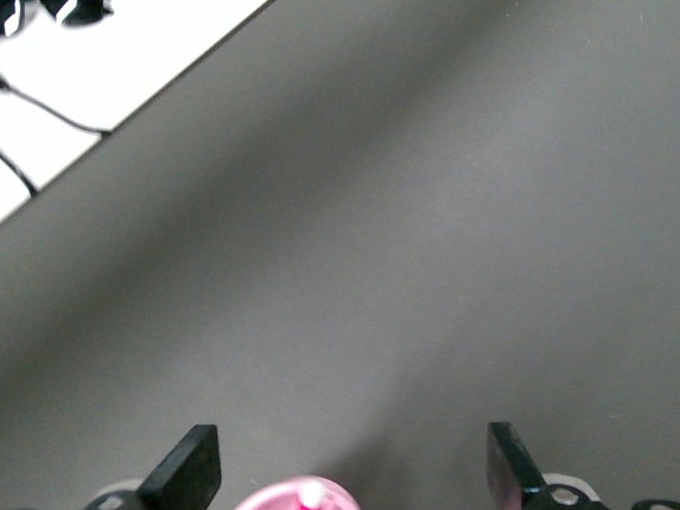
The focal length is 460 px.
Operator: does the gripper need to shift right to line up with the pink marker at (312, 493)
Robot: nope
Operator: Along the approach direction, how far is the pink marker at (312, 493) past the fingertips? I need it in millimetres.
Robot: 77 mm
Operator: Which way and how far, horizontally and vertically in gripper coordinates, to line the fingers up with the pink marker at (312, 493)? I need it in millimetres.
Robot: left 28 mm, down 60 mm
